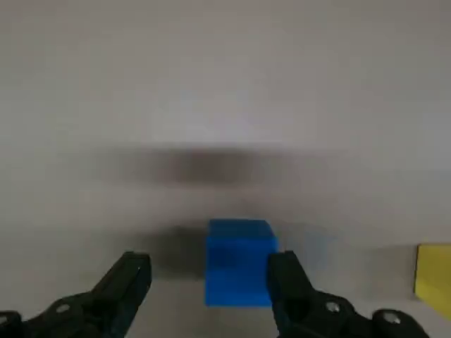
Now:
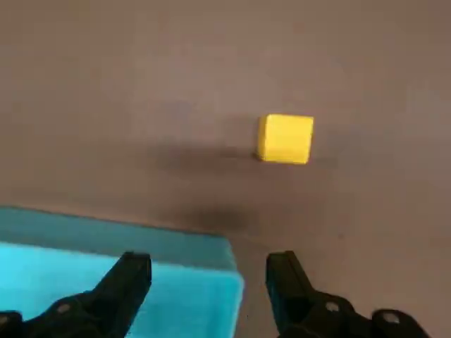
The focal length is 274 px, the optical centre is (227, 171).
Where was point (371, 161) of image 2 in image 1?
out of view
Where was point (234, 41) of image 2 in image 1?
[382, 156]
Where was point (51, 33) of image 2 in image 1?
[138, 163]
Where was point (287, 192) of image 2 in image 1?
out of view
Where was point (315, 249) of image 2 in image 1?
out of view
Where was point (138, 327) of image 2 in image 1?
out of view
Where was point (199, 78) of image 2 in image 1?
[337, 207]
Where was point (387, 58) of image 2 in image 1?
out of view
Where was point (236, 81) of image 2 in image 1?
[385, 206]
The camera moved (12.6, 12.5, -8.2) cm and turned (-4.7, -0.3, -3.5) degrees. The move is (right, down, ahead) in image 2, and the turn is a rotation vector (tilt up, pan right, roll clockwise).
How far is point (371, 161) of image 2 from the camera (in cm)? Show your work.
In image 1: out of view, so can't triangulate
Depth by eye: about 34.1 cm
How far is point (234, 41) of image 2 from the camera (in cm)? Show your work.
In image 1: (382, 156)
Lens distortion: small
Without the rotation = (382, 156) rotated by (4.7, 0.3, 3.5) degrees = (386, 143)
Parallax in x = 386 - 234 = 152 px
Pixels from centre = 386 - 227 = 159 px
Depth = (focal length * move right - pixels from centre * move ahead) / parallax = (274 * 12.6 - 159 * (-8.2)) / 152 = (3452.4 - (-1303.8)) / 152 = 4756.2 / 152 = 31.3 cm
